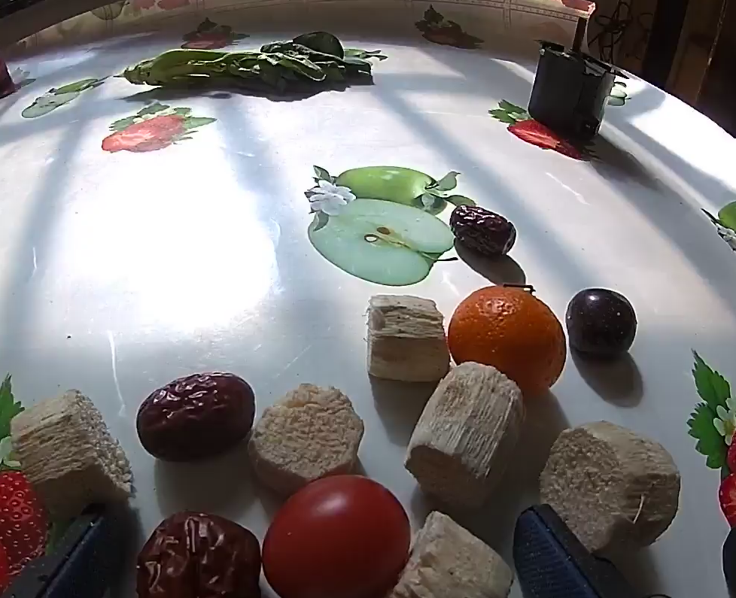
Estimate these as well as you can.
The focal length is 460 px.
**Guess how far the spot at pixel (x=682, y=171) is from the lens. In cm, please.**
Around 29.7 centimetres.

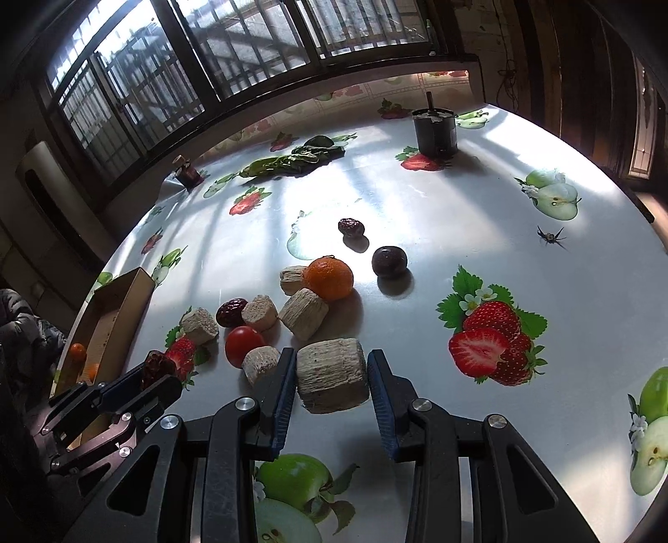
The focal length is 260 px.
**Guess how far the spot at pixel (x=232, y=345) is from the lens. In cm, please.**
Around 16.6 centimetres.

